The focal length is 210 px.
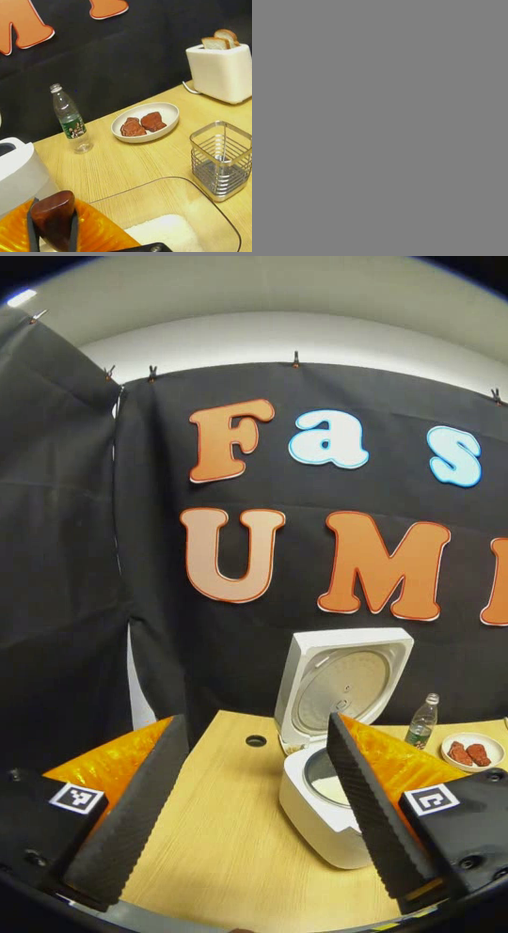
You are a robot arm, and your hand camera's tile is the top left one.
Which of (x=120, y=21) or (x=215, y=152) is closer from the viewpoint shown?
(x=215, y=152)

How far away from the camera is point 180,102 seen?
0.676 meters

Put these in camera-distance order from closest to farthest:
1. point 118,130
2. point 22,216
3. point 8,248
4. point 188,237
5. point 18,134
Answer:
point 8,248 → point 22,216 → point 188,237 → point 118,130 → point 18,134

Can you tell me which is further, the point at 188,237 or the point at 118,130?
the point at 118,130

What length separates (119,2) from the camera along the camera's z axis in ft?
2.100

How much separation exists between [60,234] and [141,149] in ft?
1.355

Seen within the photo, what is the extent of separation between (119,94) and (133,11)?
38.1 cm

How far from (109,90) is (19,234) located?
0.728 meters

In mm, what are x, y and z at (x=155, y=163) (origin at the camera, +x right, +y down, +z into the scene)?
(68, 91, 433)

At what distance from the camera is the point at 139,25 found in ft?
2.293

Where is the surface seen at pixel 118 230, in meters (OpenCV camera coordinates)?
(0.001, 0.064, 0.097)

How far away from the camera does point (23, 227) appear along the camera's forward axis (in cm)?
8.4

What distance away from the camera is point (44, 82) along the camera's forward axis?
688 mm

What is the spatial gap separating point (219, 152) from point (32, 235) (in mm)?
360

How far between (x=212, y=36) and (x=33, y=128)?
0.952 meters

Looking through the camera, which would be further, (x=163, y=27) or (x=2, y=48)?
(x=163, y=27)

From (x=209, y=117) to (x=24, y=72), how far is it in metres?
0.654

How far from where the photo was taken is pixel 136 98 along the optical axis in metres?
0.817

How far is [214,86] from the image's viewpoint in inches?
21.49

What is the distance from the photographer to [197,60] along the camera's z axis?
0.569m

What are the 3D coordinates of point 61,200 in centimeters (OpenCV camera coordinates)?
(-3.4, 5.0, 10.5)

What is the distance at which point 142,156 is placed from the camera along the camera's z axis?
474 millimetres

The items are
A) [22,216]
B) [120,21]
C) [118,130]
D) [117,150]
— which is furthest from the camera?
[120,21]
